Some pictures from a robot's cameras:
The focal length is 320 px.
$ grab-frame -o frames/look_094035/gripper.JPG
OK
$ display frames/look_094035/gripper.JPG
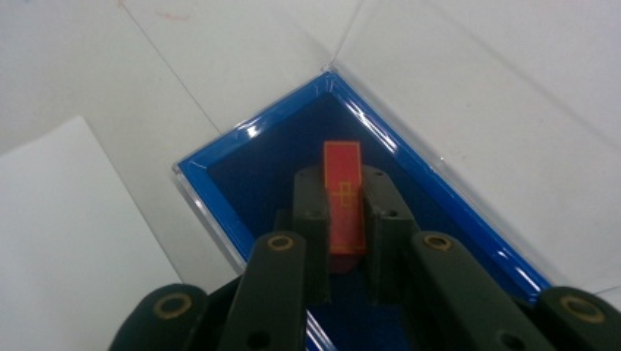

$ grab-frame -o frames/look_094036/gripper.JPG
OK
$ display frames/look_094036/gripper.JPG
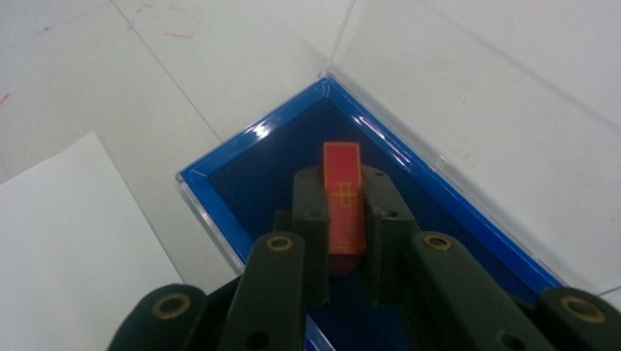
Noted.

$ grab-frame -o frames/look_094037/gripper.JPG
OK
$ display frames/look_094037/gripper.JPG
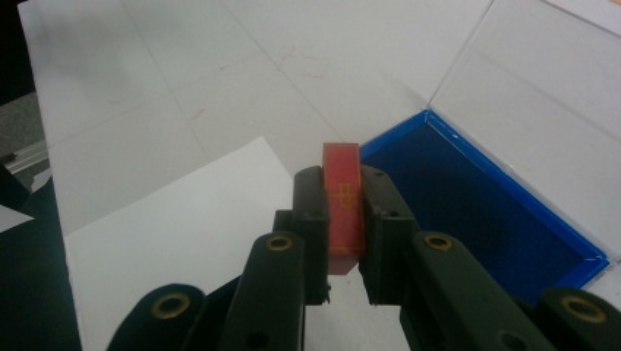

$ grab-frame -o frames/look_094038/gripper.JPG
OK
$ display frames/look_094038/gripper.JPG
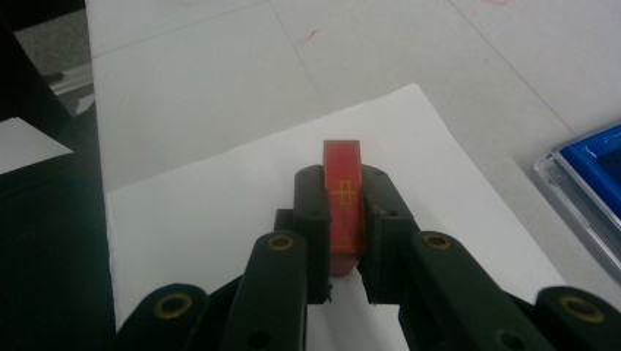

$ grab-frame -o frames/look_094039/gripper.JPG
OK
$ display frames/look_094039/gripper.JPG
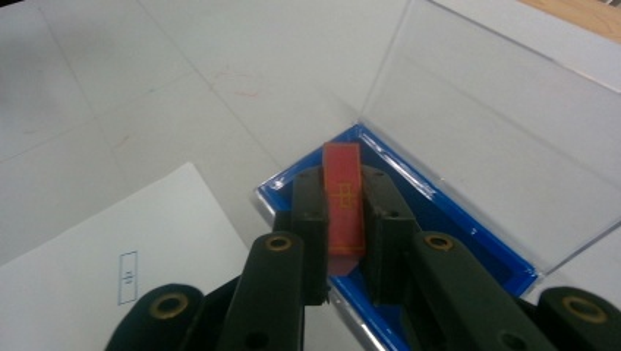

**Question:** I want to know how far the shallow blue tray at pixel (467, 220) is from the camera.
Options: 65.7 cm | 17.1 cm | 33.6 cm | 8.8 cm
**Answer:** 17.1 cm

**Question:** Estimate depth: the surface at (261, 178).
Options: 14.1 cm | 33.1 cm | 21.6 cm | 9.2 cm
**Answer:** 21.6 cm

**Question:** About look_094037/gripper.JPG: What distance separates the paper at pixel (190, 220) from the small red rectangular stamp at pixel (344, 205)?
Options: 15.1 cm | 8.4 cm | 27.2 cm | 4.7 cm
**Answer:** 15.1 cm

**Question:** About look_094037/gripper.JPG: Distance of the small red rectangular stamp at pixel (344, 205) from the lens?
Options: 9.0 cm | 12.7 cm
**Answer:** 9.0 cm

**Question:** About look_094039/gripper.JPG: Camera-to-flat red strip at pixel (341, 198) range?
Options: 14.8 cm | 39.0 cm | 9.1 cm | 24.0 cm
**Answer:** 9.1 cm

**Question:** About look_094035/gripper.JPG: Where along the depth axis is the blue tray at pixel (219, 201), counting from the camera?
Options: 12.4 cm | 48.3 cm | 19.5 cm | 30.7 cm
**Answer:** 12.4 cm

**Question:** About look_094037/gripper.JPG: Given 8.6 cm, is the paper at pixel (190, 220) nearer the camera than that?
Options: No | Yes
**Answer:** No

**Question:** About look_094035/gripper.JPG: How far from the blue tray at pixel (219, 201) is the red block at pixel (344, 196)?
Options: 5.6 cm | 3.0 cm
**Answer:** 5.6 cm

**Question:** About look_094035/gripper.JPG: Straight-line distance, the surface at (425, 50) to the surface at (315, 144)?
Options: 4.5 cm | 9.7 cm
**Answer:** 9.7 cm

